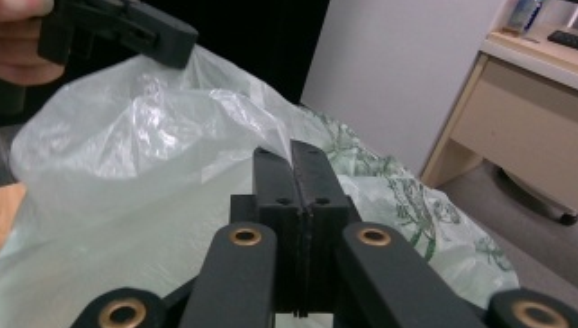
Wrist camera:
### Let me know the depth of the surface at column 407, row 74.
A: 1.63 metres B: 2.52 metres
A: 1.63 metres

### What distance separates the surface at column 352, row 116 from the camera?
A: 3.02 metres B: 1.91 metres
B: 1.91 metres

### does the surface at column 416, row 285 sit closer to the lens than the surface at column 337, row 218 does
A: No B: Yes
B: Yes

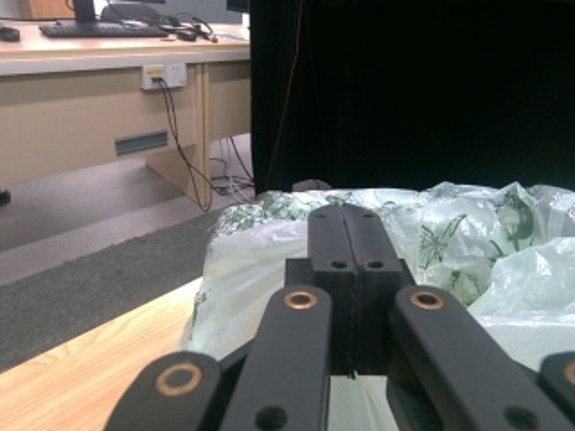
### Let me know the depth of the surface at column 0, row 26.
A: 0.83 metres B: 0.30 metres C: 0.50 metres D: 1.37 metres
D: 1.37 metres

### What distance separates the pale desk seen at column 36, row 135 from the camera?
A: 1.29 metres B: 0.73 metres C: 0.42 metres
A: 1.29 metres

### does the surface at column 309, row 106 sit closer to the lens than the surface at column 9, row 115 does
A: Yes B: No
B: No

